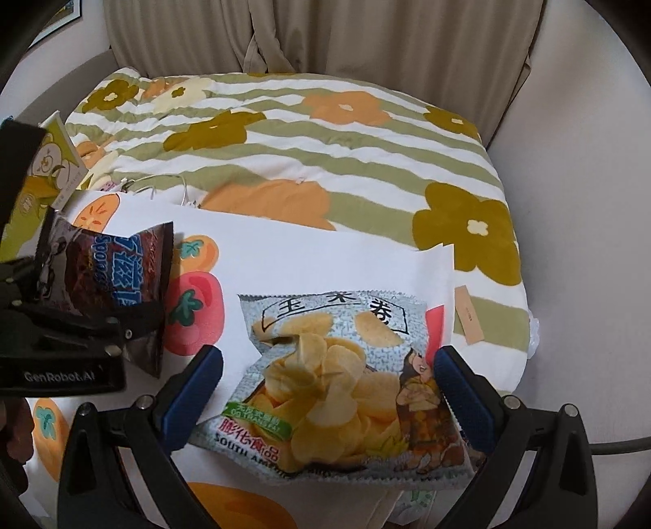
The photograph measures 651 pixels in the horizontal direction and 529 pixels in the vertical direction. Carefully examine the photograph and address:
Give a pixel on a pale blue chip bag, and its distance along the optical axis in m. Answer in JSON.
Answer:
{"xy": [341, 383], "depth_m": 0.085}

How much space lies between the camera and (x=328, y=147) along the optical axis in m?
0.549

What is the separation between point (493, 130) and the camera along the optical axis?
74.8cm

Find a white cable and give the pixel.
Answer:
(184, 185)

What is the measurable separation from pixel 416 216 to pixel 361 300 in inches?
15.44

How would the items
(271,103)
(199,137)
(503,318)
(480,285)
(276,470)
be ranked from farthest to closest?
(271,103), (199,137), (480,285), (503,318), (276,470)

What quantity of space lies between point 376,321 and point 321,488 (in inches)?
4.39

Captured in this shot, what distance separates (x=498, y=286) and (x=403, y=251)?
0.309m

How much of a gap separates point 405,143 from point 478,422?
67.8cm

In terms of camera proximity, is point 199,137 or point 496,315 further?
point 199,137

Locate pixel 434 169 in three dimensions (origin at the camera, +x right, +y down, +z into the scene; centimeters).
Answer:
(26.5, -26.3, 52.8)

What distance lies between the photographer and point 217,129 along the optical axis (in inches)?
21.78

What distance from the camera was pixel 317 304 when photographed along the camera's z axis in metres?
0.110

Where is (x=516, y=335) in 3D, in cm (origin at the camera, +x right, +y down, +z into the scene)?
(32.3, 9.6, 32.3)

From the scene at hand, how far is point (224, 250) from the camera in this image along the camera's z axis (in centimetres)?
18.0

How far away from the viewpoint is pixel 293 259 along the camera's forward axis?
0.180m

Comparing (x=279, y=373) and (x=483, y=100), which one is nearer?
(x=279, y=373)

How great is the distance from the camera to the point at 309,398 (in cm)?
8.5

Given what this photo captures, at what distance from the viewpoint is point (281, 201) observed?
1.481 ft
